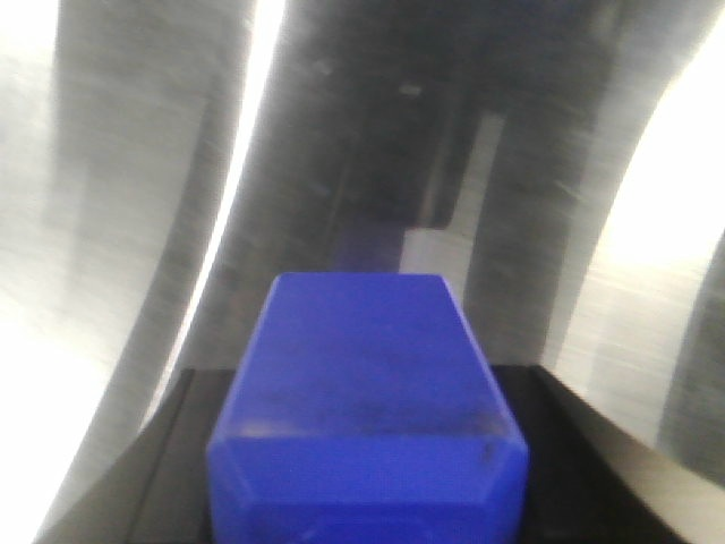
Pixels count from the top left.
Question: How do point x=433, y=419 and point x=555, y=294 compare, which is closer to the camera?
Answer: point x=433, y=419

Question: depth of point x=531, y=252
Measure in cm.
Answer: 20.6

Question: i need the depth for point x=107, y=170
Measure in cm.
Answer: 21.0

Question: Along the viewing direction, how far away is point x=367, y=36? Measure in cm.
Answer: 20.3

